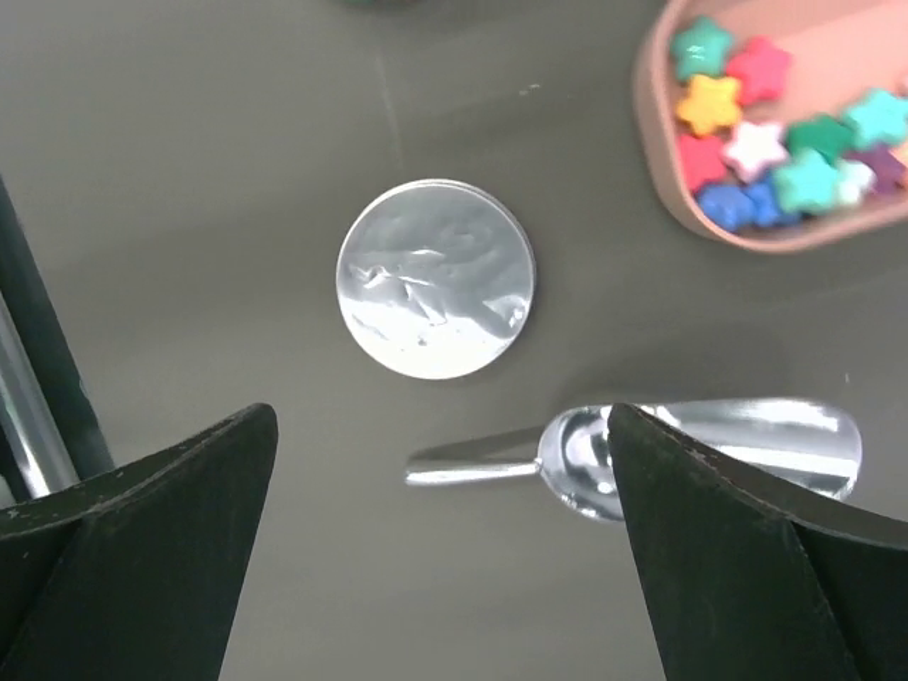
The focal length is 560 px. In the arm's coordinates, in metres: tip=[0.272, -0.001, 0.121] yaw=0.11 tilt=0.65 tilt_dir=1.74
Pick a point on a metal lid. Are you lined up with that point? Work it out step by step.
Metal lid: at (436, 268)
Spot straight below the gripper: (453, 335)
Gap right in the picture ≈ -0.008 m
Gap up in the picture ≈ 0.030 m
Picture right, in the arm's axes = (cos(yaw), sin(yaw)) = (cos(0.11), sin(0.11)) = (0.994, 0.110)
Picture up, in the arm's axes = (-sin(yaw), cos(yaw)) = (-0.110, 0.994)
Move = gap right * picture right + gap up * picture up = -0.008 * (0.994, 0.110) + 0.030 * (-0.110, 0.994) = (-0.011, 0.029) m
New position = tip + move = (0.272, -0.001) + (-0.011, 0.029) = (0.261, 0.028) m
Length of the move = sqrt((-0.011)^2 + 0.029^2) = 0.031 m
Lined up (within 0.02 m)? 0.031 >= 0.02, so no
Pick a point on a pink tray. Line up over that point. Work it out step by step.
Pink tray: at (846, 43)
Spot straight below the gripper: (453, 335)
Gap right in the picture ≈ 0.152 m
Gap up in the picture ≈ 0.121 m
Picture right, in the arm's axes = (cos(yaw), sin(yaw)) = (cos(0.11), sin(0.11)) = (0.994, 0.110)
Picture up, in the arm's axes = (-sin(yaw), cos(yaw)) = (-0.110, 0.994)
Move = gap right * picture right + gap up * picture up = 0.152 * (0.994, 0.110) + 0.121 * (-0.110, 0.994) = (0.138, 0.137) m
New position = tip + move = (0.272, -0.001) + (0.138, 0.137) = (0.410, 0.136) m
Length of the move = sqrt(0.138^2 + 0.137^2) = 0.194 m
Lined up already (within 0.02 m)? 0.194 >= 0.02, so no
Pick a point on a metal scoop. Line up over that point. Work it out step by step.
Metal scoop: at (802, 440)
Spot straight below the gripper: (453, 335)
Gap right in the picture ≈ 0.128 m
Gap up in the picture ≈ -0.024 m
Picture right, in the arm's axes = (cos(yaw), sin(yaw)) = (cos(0.11), sin(0.11)) = (0.994, 0.110)
Picture up, in the arm's axes = (-sin(yaw), cos(yaw)) = (-0.110, 0.994)
Move = gap right * picture right + gap up * picture up = 0.128 * (0.994, 0.110) + (-0.024) * (-0.110, 0.994) = (0.130, -0.010) m
New position = tip + move = (0.272, -0.001) + (0.130, -0.010) = (0.402, -0.011) m
Length of the move = sqrt(0.130^2 + (-0.010)^2) = 0.130 m
Lined up already (within 0.02 m)? 0.130 >= 0.02, so no
